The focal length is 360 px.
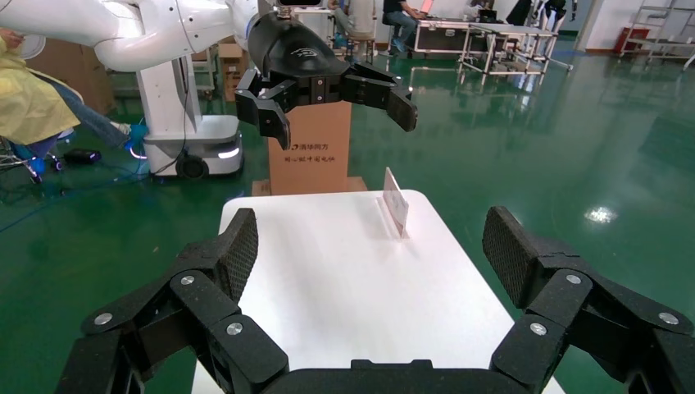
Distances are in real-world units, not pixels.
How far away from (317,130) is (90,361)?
5.406 ft

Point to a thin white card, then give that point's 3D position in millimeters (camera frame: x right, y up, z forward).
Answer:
(396, 201), at (116, -2, 899)

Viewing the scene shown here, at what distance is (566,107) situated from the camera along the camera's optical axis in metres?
4.004

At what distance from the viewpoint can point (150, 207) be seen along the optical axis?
2.289m

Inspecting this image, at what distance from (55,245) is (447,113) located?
3533 millimetres

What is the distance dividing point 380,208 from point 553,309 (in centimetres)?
85.5

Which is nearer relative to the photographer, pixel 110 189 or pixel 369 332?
pixel 369 332

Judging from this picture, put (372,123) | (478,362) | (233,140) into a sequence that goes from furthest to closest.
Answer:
(372,123), (233,140), (478,362)

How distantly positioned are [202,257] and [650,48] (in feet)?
26.294

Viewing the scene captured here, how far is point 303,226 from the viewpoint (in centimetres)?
89.0

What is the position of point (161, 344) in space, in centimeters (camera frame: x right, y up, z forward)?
(-5.0, -3.8, 9.4)

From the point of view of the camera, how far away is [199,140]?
248.2cm

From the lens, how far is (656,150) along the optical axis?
3.140 meters

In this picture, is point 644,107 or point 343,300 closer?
point 343,300

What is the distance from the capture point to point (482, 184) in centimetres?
271.1

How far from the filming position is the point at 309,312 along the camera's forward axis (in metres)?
0.675

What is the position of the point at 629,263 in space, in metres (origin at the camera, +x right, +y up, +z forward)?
(1.580, -0.357, 2.003)

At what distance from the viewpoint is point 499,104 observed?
4.088 m
